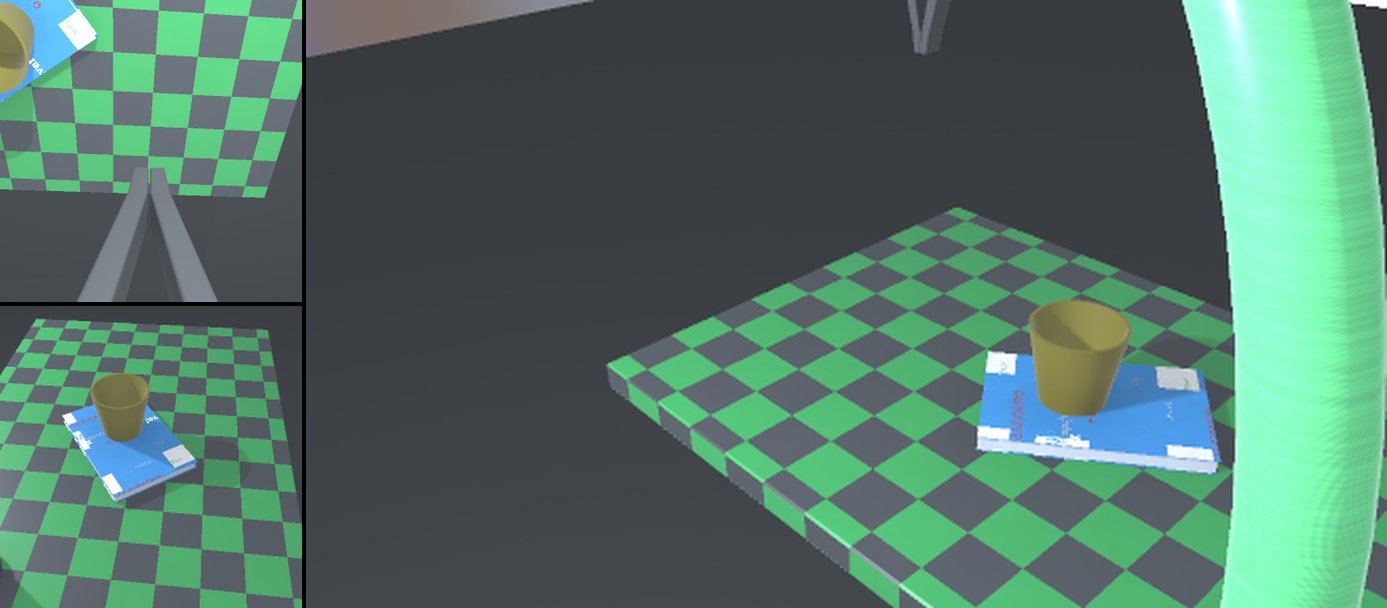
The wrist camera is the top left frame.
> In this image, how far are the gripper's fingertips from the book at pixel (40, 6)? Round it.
31 centimetres
